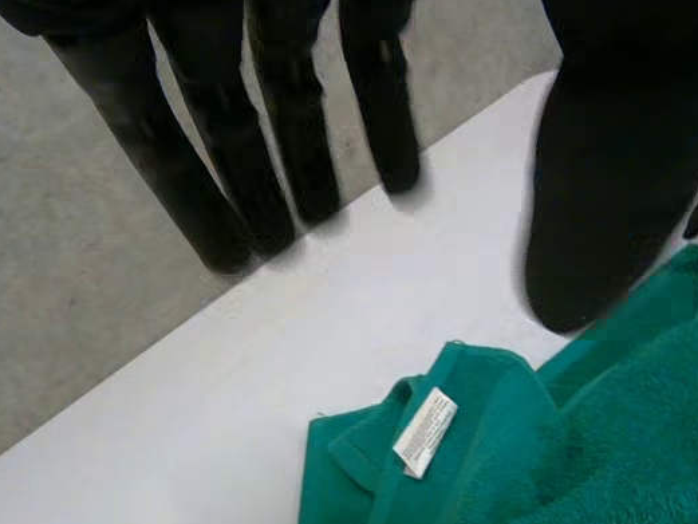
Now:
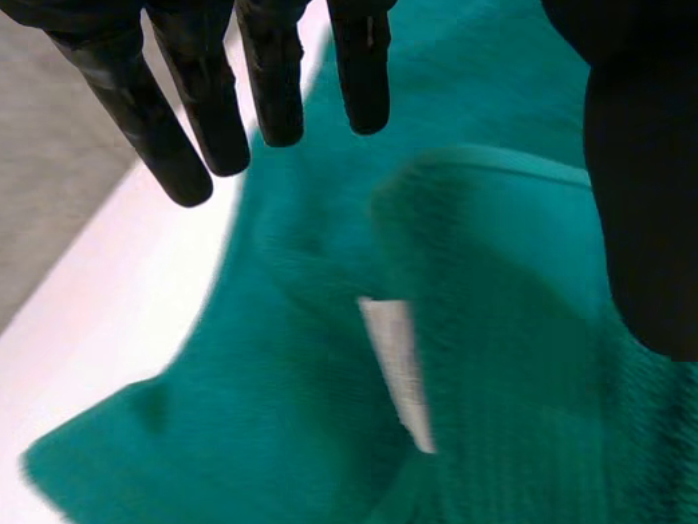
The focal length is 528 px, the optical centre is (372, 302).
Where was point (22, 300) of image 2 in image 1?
[124, 350]
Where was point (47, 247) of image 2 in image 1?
[157, 314]
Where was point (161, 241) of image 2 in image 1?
[252, 341]
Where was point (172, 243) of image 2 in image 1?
[261, 345]
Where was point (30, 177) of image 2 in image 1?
[165, 261]
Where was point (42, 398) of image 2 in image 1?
[129, 438]
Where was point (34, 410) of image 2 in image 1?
[120, 446]
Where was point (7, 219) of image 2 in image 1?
[138, 287]
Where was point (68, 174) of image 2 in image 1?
[192, 265]
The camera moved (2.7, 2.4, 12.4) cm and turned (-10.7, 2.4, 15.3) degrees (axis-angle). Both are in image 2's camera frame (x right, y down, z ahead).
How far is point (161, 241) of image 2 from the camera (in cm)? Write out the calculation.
In image 1: (252, 341)
Lens distortion: small
With the camera's turn undone = (252, 341) rotated by (10.7, -2.4, -15.3) degrees = (231, 277)
Disparity in x = 231 - 161 = 70 px
Pixels from centre = 231 - 372 = -141 px
Depth = (focal length · move right - pixels from centre · move ahead) / disparity = (528 · 2.7 - (-141) · 12.4) / 70 = (1425.6 - (-1748.4)) / 70 = 3174 / 70 = 45.3 cm
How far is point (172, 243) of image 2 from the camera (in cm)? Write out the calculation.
In image 1: (261, 345)
Lens distortion: small
With the camera's turn undone = (261, 345) rotated by (10.7, -2.4, -15.3) degrees = (241, 278)
Disparity in x = 241 - 172 = 69 px
Pixels from centre = 241 - 372 = -131 px
Depth = (focal length · move right - pixels from centre · move ahead) / disparity = (528 · 2.7 - (-131) · 12.4) / 69 = (1425.6 - (-1624.4)) / 69 = 3050 / 69 = 44.2 cm
